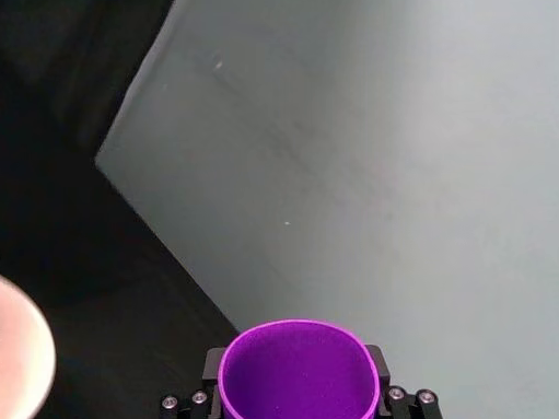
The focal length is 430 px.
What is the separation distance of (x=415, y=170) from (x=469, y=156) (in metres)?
0.08

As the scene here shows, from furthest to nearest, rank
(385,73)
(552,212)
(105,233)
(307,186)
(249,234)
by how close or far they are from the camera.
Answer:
(249,234), (307,186), (385,73), (552,212), (105,233)

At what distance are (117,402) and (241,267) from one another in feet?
1.67

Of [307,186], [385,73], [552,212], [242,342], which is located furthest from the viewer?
[307,186]

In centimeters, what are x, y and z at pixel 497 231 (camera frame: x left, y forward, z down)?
(-33.3, 66.9, 3.3)

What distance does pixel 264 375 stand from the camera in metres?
0.16

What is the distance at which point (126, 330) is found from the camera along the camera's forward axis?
0.42 metres

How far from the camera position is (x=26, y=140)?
558mm

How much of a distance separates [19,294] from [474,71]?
26.38 inches

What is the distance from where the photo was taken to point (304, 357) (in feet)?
0.54

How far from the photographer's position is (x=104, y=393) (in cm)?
35.8

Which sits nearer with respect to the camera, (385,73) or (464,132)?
(464,132)

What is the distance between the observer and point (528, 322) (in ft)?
2.16

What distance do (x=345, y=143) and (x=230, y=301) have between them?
392 mm

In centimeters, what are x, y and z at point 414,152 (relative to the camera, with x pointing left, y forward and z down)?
(-22.0, 71.4, -9.4)

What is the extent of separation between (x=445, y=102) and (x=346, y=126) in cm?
16.4

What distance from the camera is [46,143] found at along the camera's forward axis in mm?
580

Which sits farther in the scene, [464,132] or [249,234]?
[249,234]

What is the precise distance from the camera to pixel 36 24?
782 millimetres

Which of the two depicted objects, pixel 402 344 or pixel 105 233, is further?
pixel 402 344

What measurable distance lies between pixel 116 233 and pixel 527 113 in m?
0.60

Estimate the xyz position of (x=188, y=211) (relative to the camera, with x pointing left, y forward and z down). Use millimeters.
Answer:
(193, 910, 4)

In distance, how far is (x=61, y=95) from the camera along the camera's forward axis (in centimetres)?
87.1
